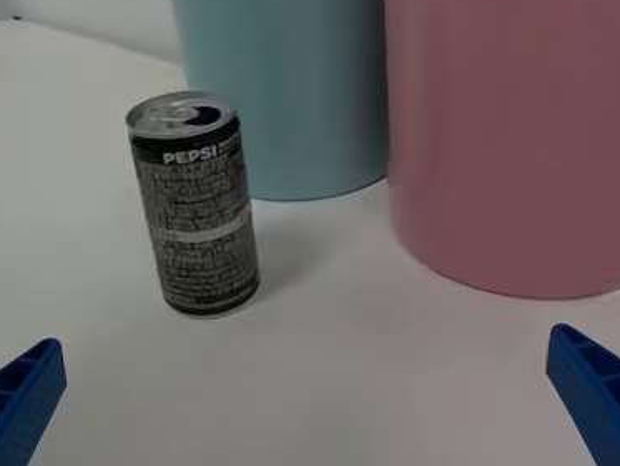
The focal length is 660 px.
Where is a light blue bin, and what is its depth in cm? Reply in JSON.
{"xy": [266, 4], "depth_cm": 36.5}
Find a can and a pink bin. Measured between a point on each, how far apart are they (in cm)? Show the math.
Can: pixel (193, 207), depth ≈ 29.9 cm
Pink bin: pixel (549, 30), depth ≈ 25.7 cm
Gap across the image ≈ 16.4 cm
Depth gap = 29.9 - 25.7 = 4.2 cm
Total distance = √(gap across the image² + depth gap²) = √(16.4² + 4.2²) = 16.9 cm
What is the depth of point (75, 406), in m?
0.283
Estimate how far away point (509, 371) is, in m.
0.283
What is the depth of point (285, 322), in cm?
32.3
